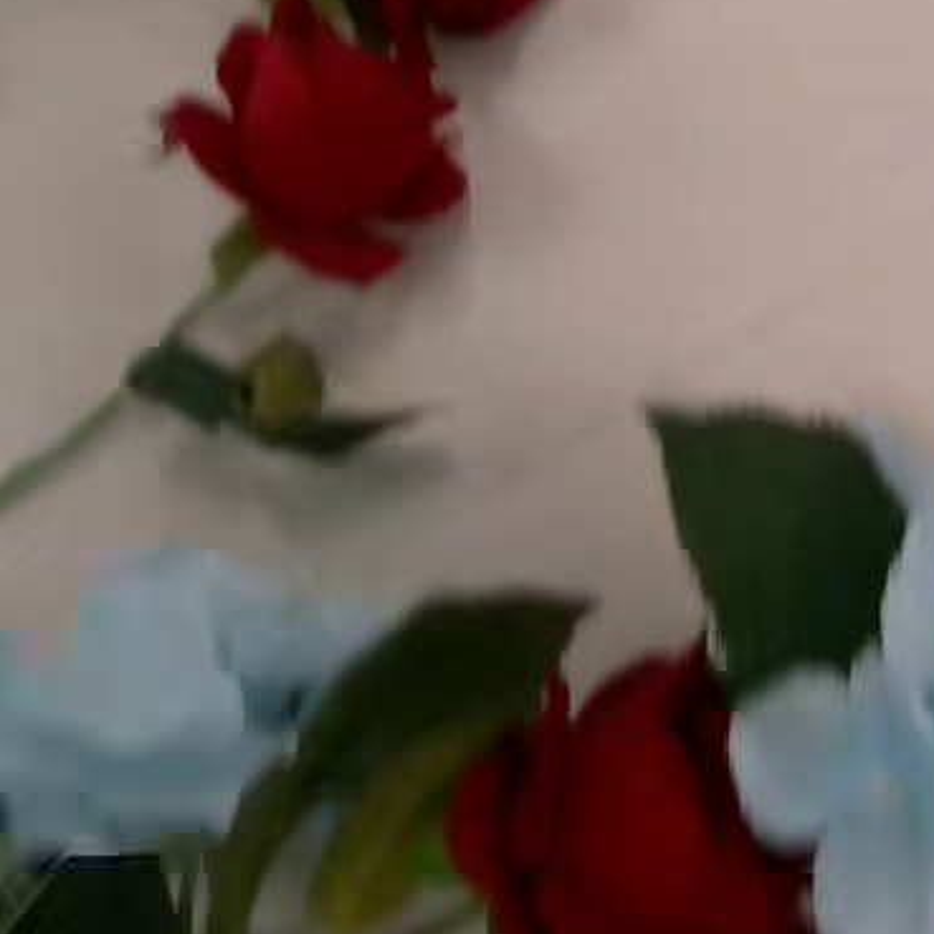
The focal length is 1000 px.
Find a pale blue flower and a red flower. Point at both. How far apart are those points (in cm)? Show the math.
Pale blue flower: at (163, 694), depth ≈ 17.8 cm
Red flower: at (312, 143), depth ≈ 29.2 cm
Gap across the image ≈ 12.8 cm
Depth gap = 29.2 - 17.8 = 11.4 cm
Distance = √(gap across the image² + depth gap²) = √(12.8² + 11.4²) = 17.1 cm
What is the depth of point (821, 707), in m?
0.155
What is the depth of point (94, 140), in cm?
39.6
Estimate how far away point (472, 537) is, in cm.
29.8
